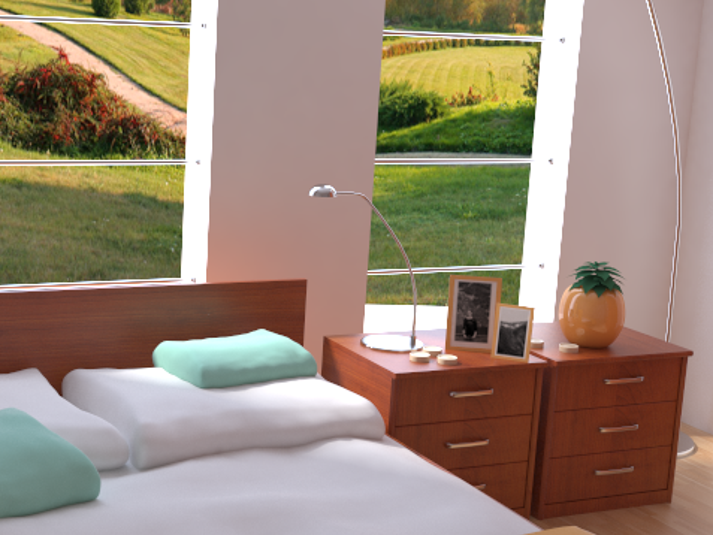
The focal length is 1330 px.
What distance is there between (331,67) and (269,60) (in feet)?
0.62

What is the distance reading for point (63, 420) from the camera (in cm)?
278

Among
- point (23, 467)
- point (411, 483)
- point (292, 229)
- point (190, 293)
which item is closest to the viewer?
point (23, 467)

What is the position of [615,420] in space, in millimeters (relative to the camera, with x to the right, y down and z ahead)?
(671, 400, 3540)

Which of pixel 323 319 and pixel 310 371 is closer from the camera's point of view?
pixel 310 371

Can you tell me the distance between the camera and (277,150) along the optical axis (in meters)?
3.69

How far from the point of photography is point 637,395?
11.7ft

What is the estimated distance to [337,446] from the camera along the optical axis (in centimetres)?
293

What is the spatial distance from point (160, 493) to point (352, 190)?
145 cm

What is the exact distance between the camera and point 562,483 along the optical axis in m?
3.50

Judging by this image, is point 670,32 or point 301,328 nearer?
point 301,328

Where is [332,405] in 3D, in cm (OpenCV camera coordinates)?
(-6, 31, 302)

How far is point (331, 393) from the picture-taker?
10.1ft

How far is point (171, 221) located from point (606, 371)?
8.94 ft

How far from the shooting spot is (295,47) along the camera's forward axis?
12.0 ft

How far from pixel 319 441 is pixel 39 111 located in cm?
297

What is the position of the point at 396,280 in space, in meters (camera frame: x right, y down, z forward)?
(0.18, 0.06, 6.08)

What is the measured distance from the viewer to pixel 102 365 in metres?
3.30

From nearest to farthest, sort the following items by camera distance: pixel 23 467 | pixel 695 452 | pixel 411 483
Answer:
pixel 23 467
pixel 411 483
pixel 695 452

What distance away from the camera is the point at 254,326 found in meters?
3.48

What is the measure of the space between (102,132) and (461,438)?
2.80 m

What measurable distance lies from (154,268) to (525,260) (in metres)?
1.99

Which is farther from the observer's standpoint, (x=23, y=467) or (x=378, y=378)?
(x=378, y=378)
